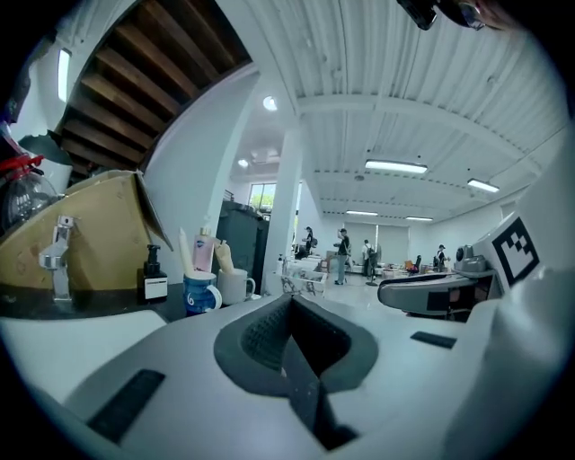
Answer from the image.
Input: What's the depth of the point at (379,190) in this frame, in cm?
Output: approximately 348cm
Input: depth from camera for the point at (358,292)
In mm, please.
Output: approximately 2967mm
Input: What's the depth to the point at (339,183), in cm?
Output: approximately 359cm
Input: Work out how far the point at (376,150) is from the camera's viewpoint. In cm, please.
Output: approximately 213cm
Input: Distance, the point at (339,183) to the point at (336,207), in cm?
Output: approximately 104cm
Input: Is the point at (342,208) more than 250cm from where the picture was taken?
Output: yep
